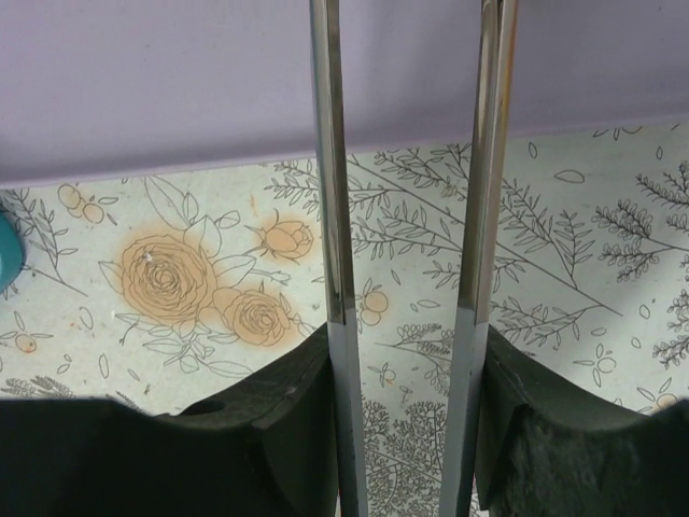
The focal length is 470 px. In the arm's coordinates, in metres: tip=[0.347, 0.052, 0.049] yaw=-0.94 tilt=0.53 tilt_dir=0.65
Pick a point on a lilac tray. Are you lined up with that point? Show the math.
Lilac tray: at (106, 88)
Spot straight below the gripper: (410, 270)
Error right in the picture ≈ -0.109 m
Error up in the picture ≈ 0.072 m
Picture right, in the arm's axes = (cos(yaw), sin(yaw)) = (cos(-0.94), sin(-0.94)) = (0.590, -0.808)
Picture up, in the arm's axes = (-sin(yaw), cos(yaw)) = (0.808, 0.590)
Move = error right × picture right + error up × picture up = -0.109 × (0.590, -0.808) + 0.072 × (0.808, 0.590) = (-0.006, 0.131) m
New position = tip + move = (0.347, 0.052) + (-0.006, 0.131) = (0.341, 0.183) m
Length of the move = √((-0.006)² + 0.131²) = 0.131 m
Lined up (within 0.02 m)? 0.131 ≥ 0.02, so no
